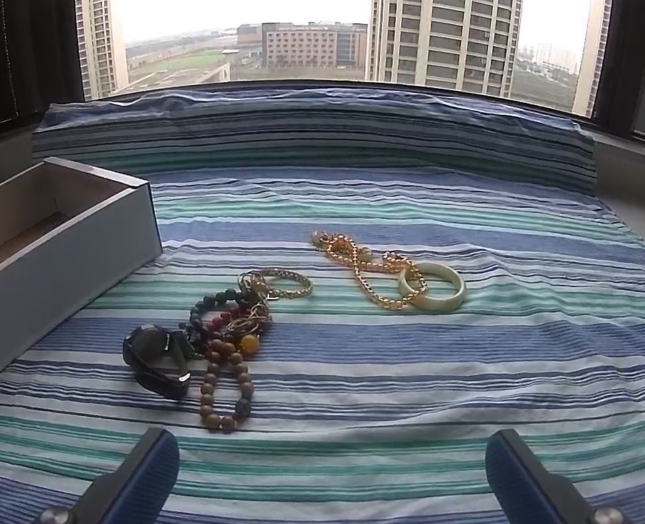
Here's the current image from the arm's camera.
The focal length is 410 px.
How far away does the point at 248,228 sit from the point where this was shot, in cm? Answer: 56.0 centimeters or so.
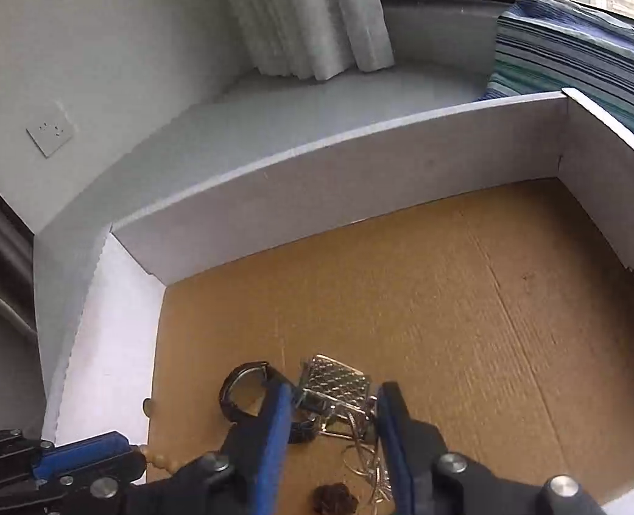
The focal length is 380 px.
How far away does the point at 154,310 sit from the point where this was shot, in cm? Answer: 36.7 centimeters or so.
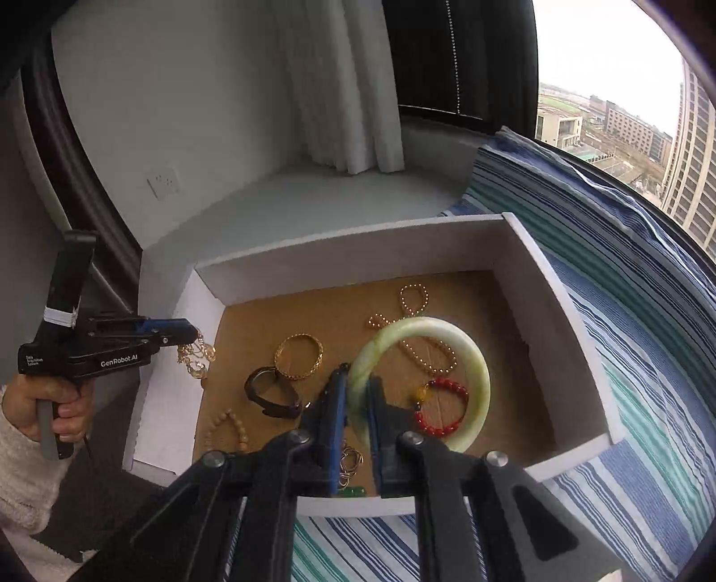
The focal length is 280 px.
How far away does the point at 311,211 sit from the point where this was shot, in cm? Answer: 59.8 centimeters or so.
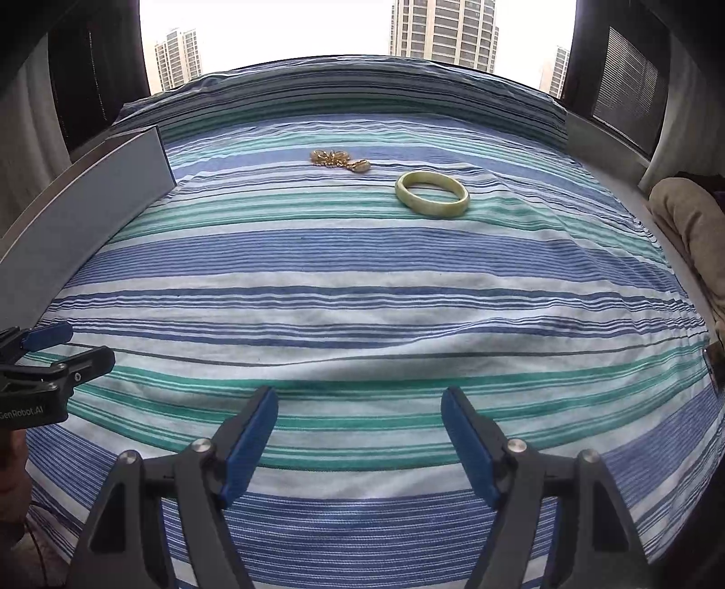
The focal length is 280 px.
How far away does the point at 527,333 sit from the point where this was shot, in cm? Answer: 16.4 centimeters or so.
